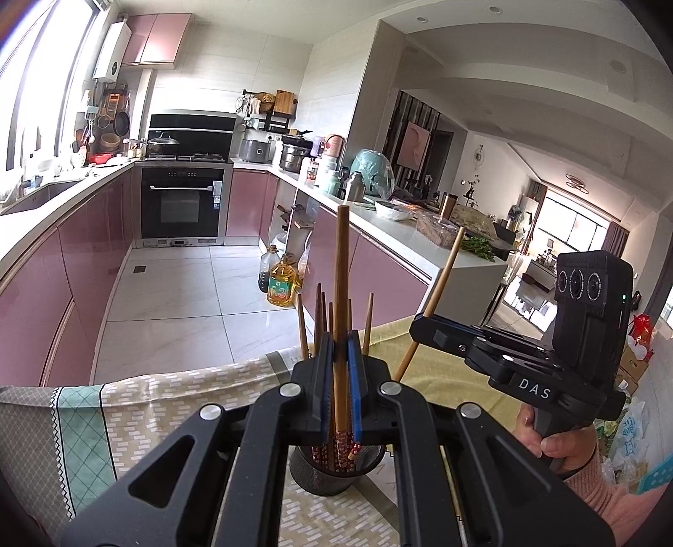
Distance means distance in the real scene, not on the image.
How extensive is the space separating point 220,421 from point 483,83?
9.203ft

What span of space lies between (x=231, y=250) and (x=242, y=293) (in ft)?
2.24

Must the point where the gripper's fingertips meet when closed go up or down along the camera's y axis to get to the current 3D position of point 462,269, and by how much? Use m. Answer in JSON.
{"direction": "up", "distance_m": 0.047}

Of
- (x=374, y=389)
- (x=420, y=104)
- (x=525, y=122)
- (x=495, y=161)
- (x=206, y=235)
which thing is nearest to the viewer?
(x=374, y=389)

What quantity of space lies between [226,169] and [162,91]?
3.938ft

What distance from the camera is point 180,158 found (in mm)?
1725

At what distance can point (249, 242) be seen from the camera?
2.38 meters

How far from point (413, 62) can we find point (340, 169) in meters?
1.79

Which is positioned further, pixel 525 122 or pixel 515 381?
pixel 525 122

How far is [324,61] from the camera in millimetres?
1838

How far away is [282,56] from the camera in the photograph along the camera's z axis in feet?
6.49

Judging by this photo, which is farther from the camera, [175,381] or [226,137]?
[226,137]

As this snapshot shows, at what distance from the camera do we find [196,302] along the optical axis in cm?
149.2

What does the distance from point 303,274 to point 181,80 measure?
2.27 metres

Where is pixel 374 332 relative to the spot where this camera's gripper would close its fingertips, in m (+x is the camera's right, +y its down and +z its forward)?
(0.074, 0.086, 0.381)

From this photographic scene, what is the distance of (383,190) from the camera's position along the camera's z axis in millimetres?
1652

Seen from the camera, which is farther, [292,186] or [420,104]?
[420,104]

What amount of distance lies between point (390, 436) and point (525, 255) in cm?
657.6

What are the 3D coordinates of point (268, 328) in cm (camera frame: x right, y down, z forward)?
(-41.6, 33.6, 149.7)

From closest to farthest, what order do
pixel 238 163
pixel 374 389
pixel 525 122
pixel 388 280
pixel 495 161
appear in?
pixel 374 389, pixel 388 280, pixel 238 163, pixel 525 122, pixel 495 161

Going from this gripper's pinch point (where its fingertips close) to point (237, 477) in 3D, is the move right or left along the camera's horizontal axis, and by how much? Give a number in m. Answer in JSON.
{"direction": "left", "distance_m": 0.022}

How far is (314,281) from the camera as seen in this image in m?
1.45

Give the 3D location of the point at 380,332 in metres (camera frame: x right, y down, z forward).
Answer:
(0.088, 0.122, 0.519)

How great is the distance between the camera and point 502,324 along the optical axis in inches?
116.40

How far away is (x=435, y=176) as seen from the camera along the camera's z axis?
152.51 inches

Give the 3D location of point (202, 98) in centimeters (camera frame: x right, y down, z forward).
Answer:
(-132.4, -170.7, 184.8)

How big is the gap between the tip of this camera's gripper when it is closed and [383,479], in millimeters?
257
